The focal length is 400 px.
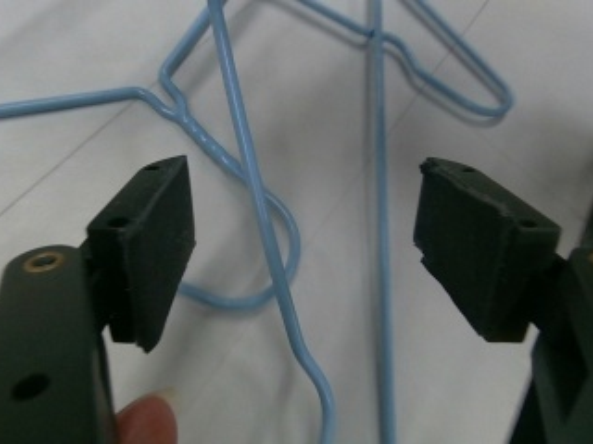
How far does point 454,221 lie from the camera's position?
9.6 cm

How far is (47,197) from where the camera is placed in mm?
137

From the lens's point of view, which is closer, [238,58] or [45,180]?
[45,180]

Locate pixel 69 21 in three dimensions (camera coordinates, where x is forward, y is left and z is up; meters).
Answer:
(0.162, 0.095, 0.084)

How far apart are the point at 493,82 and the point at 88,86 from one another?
0.670ft

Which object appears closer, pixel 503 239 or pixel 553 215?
pixel 503 239

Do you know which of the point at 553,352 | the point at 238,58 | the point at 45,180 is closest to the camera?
the point at 553,352

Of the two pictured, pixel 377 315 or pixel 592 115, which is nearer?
pixel 377 315

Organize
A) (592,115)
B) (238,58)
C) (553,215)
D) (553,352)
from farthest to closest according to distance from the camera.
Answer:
(592,115)
(553,215)
(238,58)
(553,352)

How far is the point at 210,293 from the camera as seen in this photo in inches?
5.64

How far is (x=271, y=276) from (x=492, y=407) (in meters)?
0.102

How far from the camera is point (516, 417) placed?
16.2 centimetres

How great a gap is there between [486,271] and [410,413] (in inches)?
3.55

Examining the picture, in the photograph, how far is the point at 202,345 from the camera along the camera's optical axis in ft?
0.449

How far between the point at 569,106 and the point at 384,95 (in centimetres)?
11.9

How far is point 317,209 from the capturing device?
16.7 centimetres

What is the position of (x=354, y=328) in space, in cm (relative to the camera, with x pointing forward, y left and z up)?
(15.5, -2.2, -4.1)

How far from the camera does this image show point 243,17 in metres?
0.189

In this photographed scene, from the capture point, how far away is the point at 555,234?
7.7cm

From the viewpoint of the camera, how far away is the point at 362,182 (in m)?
0.178

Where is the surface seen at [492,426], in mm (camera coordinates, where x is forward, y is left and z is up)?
(159, -76, -80)

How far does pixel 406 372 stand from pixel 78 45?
18.6 cm
